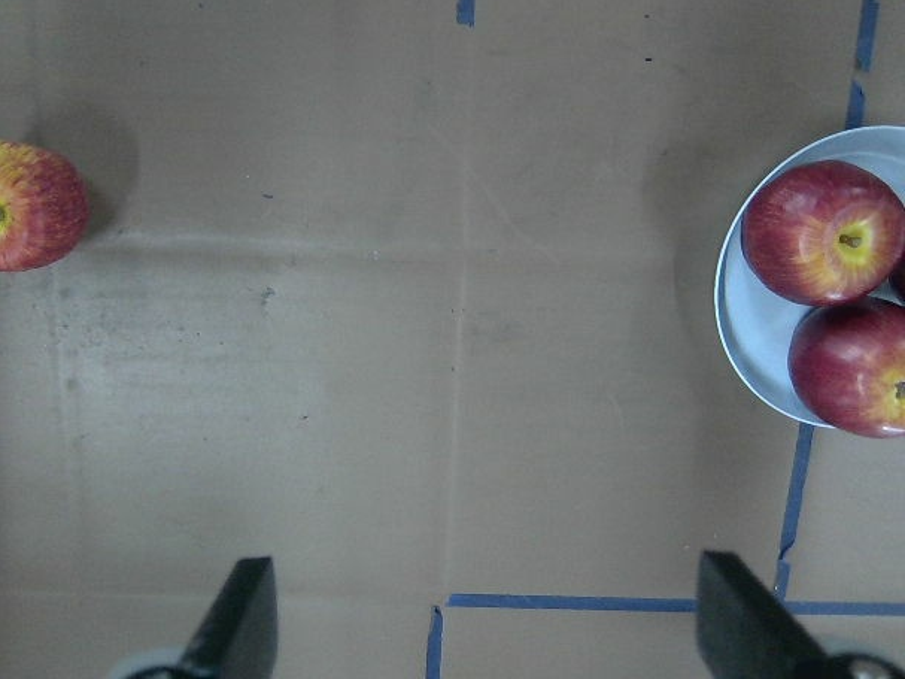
[request] Distance, please: fingertips to the plate located at (x=758, y=320). Report lengths in inches. Just the number.
[reply] 13.4
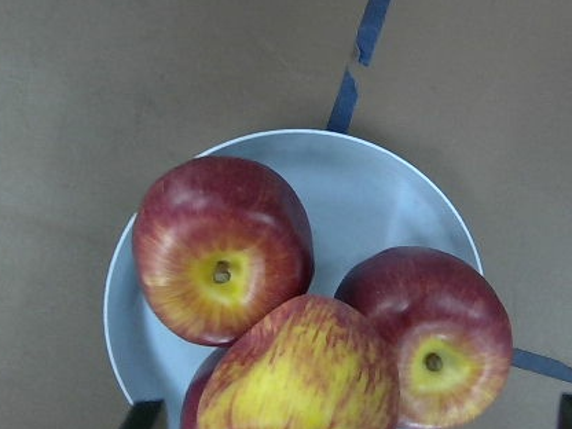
[request] Distance, please: fingertips to the apple located at (x=222, y=235). Report lengths in inches. Just the number.
[reply] 4.0
